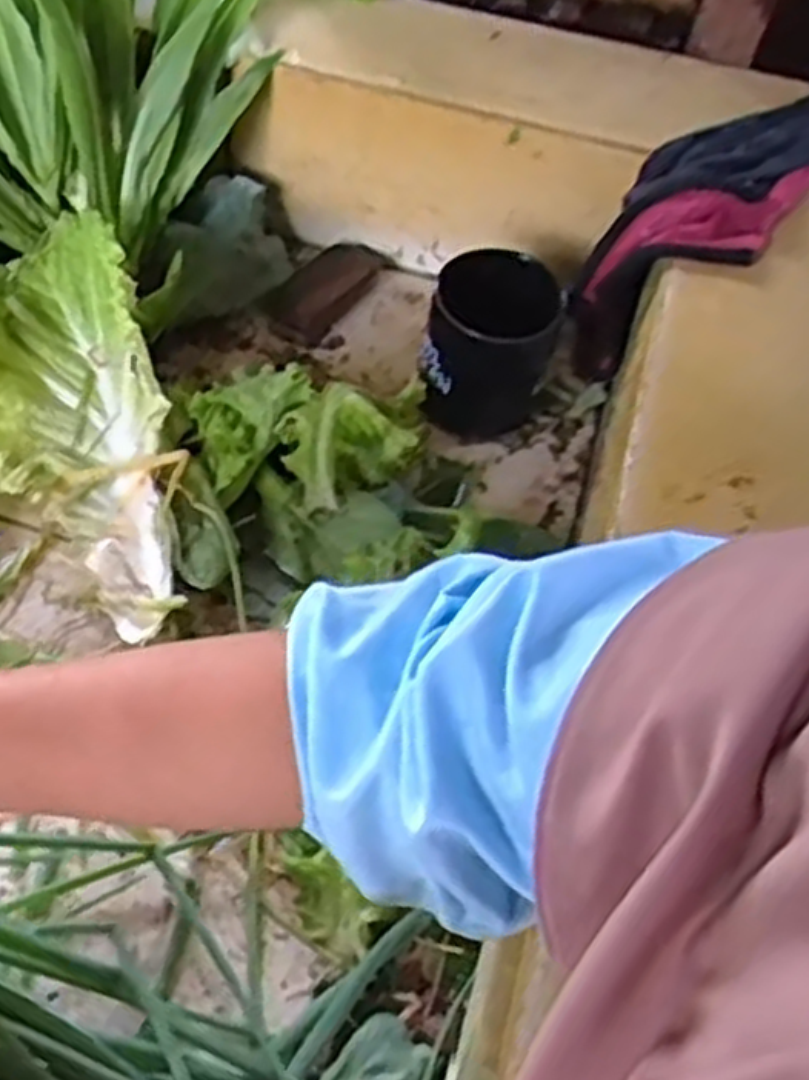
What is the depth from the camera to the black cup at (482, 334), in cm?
73.6
